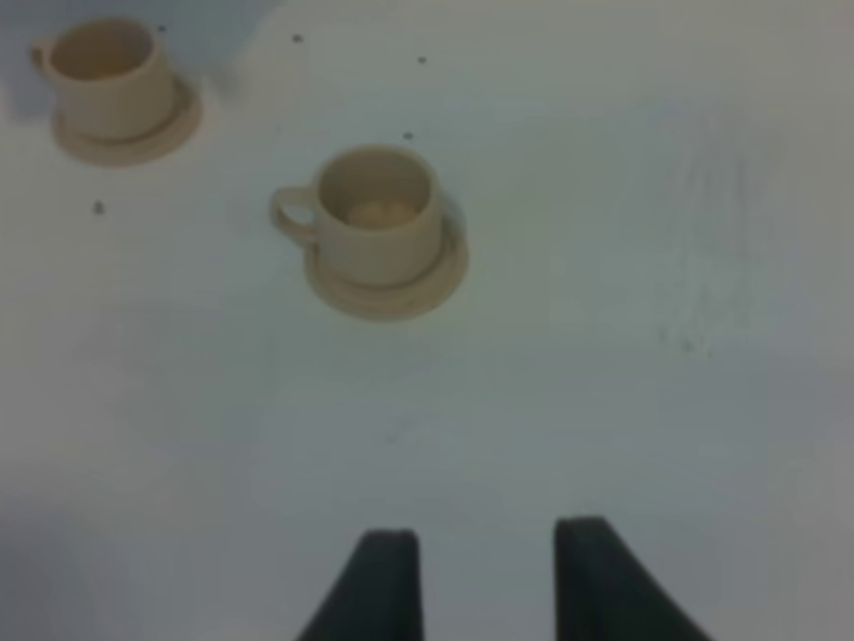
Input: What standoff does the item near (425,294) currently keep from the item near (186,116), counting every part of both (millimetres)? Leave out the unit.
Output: 115
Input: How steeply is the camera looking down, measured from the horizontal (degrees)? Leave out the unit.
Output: 51
